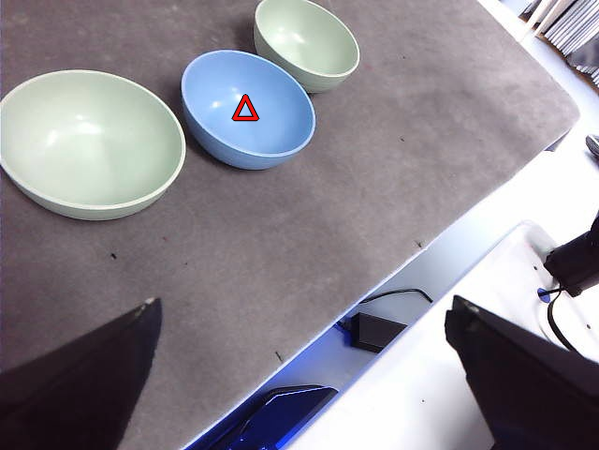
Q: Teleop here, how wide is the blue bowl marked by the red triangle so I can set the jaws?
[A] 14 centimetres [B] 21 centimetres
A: [A] 14 centimetres
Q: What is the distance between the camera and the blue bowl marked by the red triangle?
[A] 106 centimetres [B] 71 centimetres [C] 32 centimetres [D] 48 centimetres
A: [D] 48 centimetres
